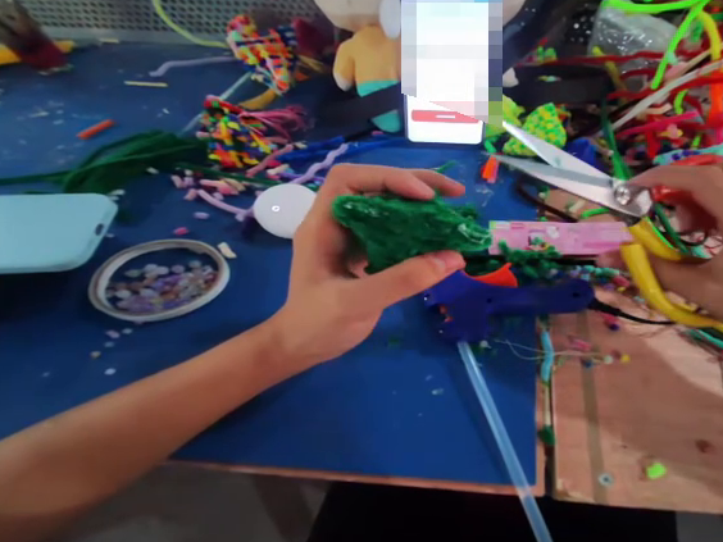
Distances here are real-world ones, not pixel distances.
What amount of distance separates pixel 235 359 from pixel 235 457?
0.309ft

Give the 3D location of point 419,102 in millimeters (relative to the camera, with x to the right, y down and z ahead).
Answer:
(53, -208, 374)

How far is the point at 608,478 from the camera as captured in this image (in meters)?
0.20

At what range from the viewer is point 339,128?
44.1 cm

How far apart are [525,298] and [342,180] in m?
0.15

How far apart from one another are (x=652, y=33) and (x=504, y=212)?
25.6 centimetres

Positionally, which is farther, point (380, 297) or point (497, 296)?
point (497, 296)

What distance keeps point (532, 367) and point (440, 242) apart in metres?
0.15

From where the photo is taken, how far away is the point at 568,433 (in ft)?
0.72

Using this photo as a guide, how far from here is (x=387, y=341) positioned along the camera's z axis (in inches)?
10.64

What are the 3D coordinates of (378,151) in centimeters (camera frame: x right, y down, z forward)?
(1.7, -15.1, 39.3)

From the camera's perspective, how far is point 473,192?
0.35m

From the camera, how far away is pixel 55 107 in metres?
0.54

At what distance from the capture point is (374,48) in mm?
390

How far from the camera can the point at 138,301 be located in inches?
13.14

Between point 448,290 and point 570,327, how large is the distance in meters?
0.09

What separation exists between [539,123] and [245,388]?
34.4 cm

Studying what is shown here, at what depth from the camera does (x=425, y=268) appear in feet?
0.53

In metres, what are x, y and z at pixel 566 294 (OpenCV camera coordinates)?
(0.132, 0.020, 0.245)
